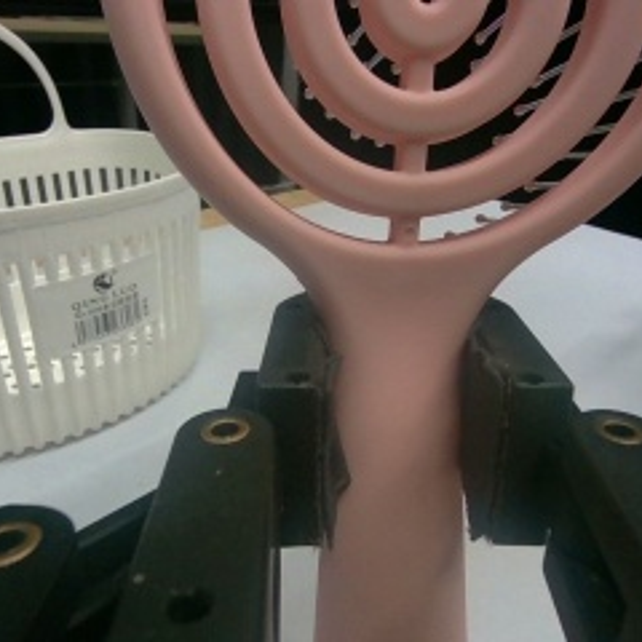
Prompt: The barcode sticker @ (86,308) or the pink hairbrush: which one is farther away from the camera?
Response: barcode sticker

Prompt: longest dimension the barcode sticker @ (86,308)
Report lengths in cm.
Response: 4.4

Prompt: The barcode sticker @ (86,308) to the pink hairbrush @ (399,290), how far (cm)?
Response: 16.0

